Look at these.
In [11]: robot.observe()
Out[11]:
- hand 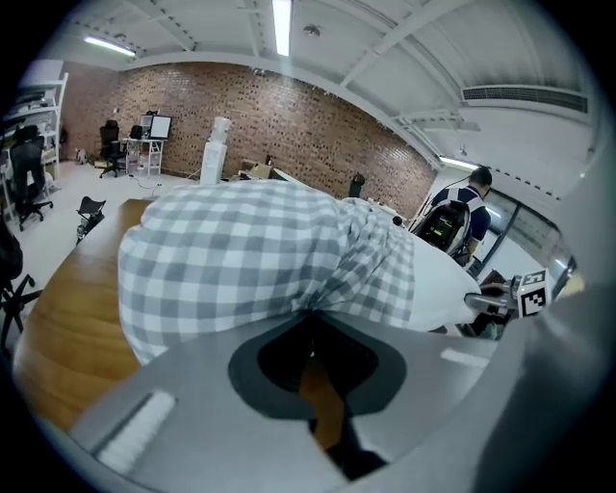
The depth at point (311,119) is 7.7 feet.
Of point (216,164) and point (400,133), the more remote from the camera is point (400,133).
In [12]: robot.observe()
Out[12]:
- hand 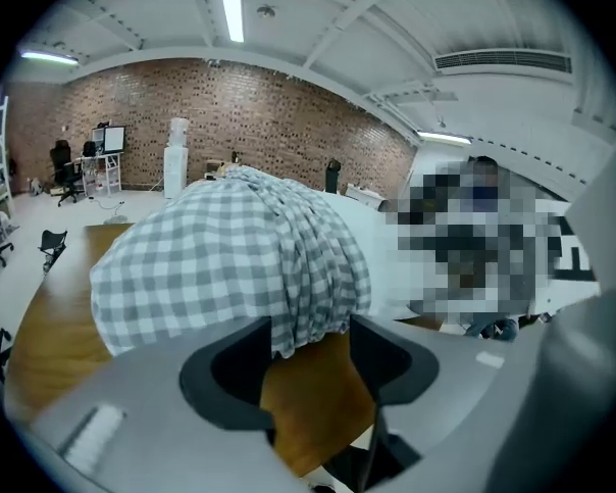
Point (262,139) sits 7.8 feet from the camera.
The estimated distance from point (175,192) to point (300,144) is 7.8 feet.
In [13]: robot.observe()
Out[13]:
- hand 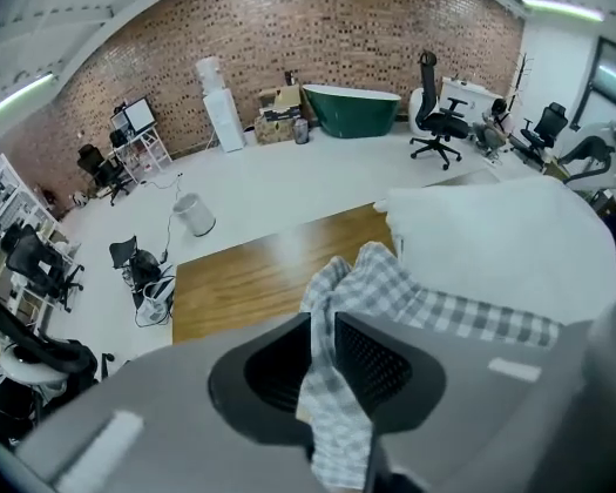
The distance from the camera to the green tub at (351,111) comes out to 5.8 feet.
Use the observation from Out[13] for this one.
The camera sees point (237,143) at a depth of 7.2 feet.
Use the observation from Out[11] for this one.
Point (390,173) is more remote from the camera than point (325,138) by 2.2 feet.
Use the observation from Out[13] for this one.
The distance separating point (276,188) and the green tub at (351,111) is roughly 4.4 feet.
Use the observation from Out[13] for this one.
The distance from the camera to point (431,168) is 5.1 feet.
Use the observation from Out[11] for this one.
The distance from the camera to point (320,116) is 7.7 feet.
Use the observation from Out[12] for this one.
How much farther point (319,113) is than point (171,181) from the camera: 1.8 feet.
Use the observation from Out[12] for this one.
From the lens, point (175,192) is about 6.5 feet away.
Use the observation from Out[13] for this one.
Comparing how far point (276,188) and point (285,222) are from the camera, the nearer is point (285,222).
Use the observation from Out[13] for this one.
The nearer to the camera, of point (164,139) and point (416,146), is point (416,146).
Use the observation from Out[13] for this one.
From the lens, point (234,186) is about 5.9 feet away.
